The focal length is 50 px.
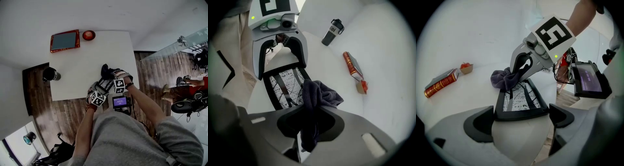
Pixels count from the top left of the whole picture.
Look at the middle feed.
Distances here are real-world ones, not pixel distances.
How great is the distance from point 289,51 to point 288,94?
0.169 m

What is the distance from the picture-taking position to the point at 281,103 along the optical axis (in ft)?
0.325

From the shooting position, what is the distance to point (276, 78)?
11.4cm

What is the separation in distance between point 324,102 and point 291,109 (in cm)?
7.4

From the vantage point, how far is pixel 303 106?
97mm

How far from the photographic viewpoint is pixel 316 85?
117 millimetres

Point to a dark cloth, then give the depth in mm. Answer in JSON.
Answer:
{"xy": [320, 94], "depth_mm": 115}

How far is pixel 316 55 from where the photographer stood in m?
0.233

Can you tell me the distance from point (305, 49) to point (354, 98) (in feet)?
1.180

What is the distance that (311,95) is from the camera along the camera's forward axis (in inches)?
4.31

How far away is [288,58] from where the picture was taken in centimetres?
15.8

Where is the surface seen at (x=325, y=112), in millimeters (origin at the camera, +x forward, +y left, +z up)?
(71, -22, -49)

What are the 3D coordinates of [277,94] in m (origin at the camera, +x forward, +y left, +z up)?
(0.102, 0.084, -0.032)

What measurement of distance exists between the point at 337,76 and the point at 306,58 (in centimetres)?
17.7

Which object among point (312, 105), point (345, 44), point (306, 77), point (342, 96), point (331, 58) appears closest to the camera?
point (312, 105)

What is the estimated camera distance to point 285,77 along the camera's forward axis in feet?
0.410

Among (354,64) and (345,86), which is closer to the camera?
(345,86)

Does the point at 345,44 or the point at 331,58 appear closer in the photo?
the point at 331,58
